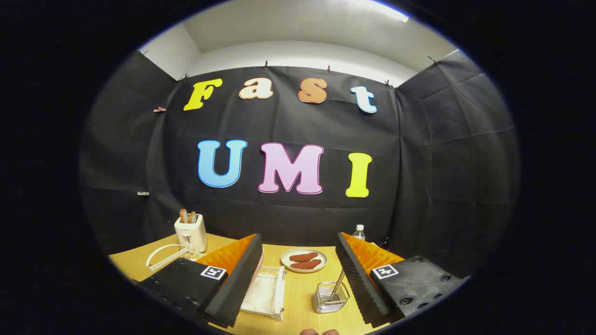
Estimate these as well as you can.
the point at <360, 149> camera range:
86 centimeters.
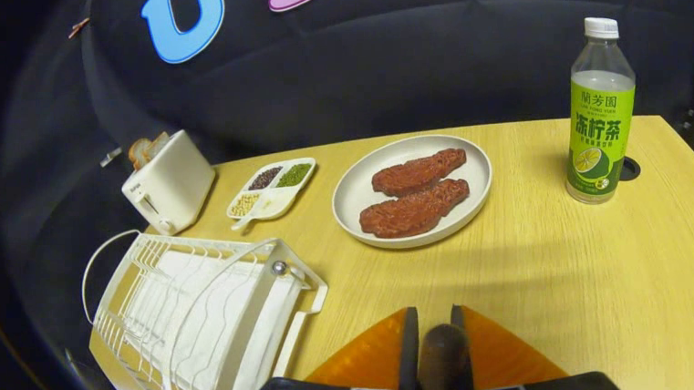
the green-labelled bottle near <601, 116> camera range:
17 centimeters.
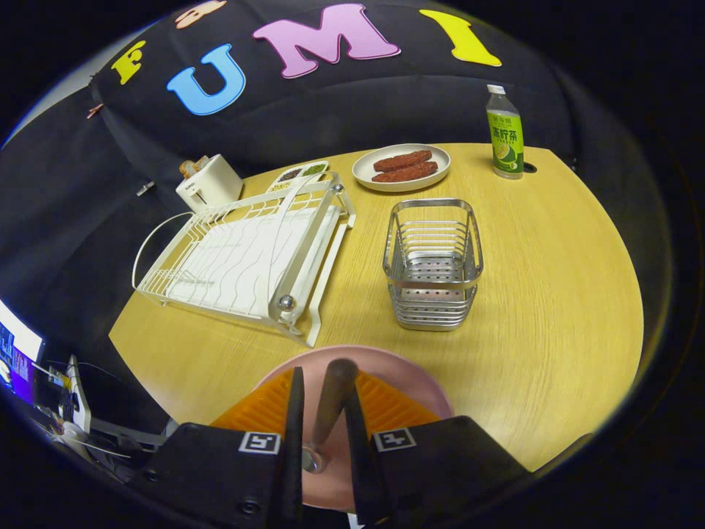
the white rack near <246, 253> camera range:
43 centimeters.
